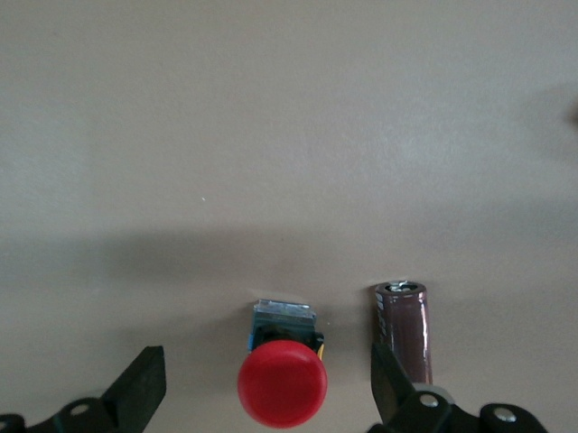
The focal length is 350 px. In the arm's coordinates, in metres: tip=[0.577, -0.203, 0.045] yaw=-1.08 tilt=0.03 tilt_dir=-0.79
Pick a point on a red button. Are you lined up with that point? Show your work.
Red button: pixel (281, 382)
Spot straight below the gripper: (269, 352)
Offset right in the image: about 0.005 m
Offset up in the image: about -0.008 m
Image right, in the arm's axes = (cos(yaw), sin(yaw)) = (cos(-1.08), sin(-1.08)) = (0.471, -0.882)
Image up, in the arm's axes = (-sin(yaw), cos(yaw)) = (0.882, 0.471)
Move = offset right * image right + offset up * image up = 0.005 * (0.471, -0.882) + (-0.008) * (0.882, 0.471) = (-0.005, -0.008) m
New position = tip + move = (0.577, -0.203) + (-0.005, -0.008) = (0.572, -0.211) m
Length of the move = sqrt((-0.005)^2 + (-0.008)^2) = 0.009 m
Lined up (within 0.02 m)? 0.009 < 0.02, so yes
